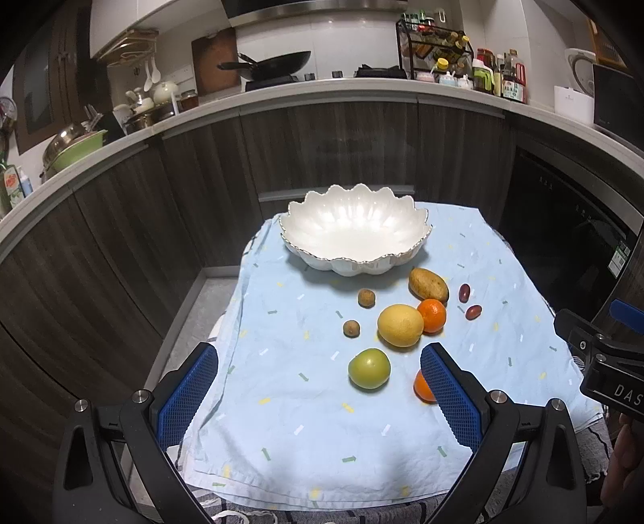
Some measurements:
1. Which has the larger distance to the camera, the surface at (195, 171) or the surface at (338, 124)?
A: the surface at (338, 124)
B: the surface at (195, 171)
B: the surface at (195, 171)
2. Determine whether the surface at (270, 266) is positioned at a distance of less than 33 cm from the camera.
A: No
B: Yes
A: No
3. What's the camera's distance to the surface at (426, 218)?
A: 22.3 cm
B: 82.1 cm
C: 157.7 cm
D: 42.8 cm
D: 42.8 cm
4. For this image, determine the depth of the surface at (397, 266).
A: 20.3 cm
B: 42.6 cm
B: 42.6 cm
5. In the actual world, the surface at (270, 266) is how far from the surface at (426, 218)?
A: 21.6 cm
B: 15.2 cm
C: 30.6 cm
C: 30.6 cm
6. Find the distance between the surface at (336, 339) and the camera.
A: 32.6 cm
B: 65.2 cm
A: 32.6 cm
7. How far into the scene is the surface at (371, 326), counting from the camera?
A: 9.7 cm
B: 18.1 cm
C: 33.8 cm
C: 33.8 cm
